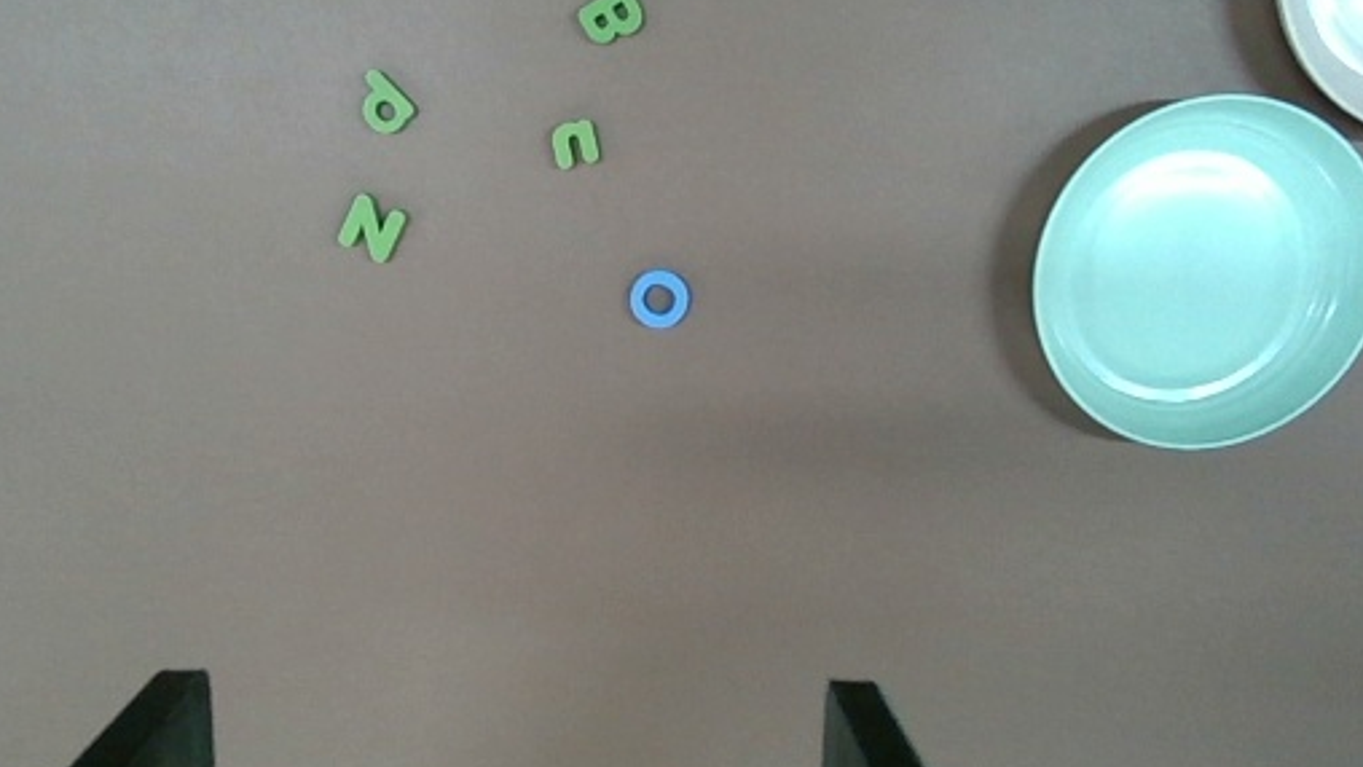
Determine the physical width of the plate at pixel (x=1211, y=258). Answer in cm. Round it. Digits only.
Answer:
20
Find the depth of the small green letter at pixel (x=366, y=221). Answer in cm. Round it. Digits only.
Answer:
58
